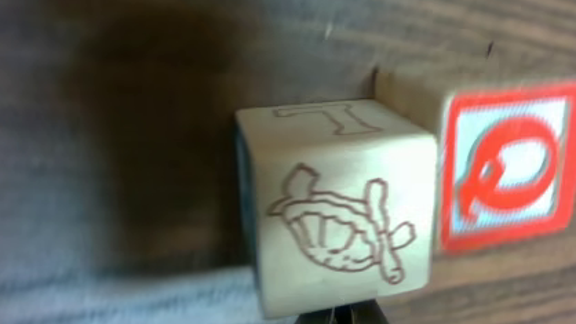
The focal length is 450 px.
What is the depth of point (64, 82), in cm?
8.1
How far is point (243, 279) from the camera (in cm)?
10.5
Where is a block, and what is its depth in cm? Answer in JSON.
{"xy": [336, 160], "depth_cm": 6.9}
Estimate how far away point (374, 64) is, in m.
0.099
